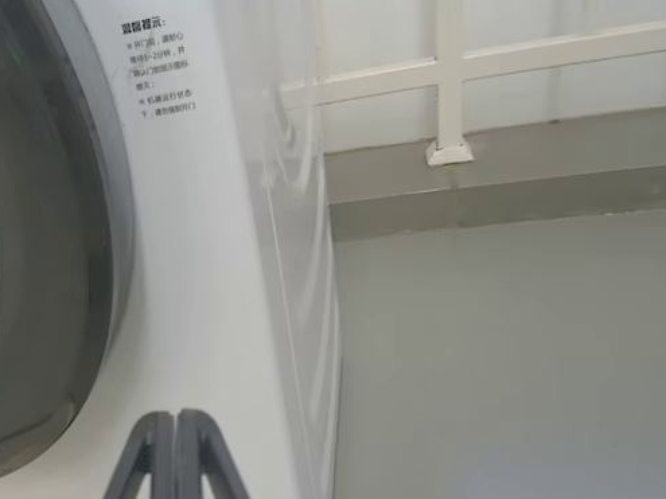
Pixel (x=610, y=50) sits 1070 millimeters from the camera.
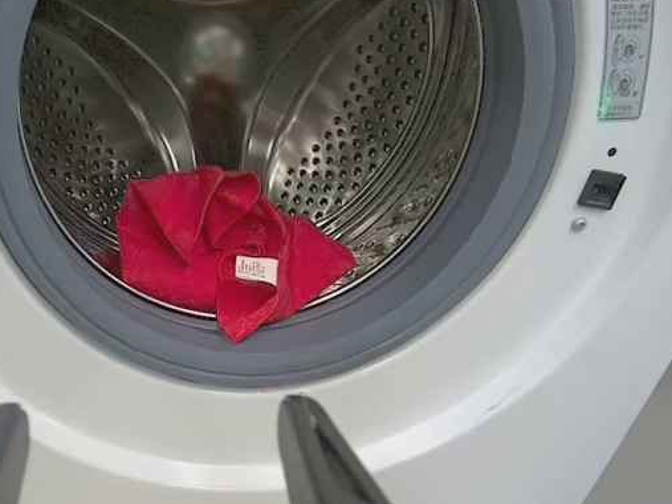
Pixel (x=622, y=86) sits 384 millimeters from the camera.
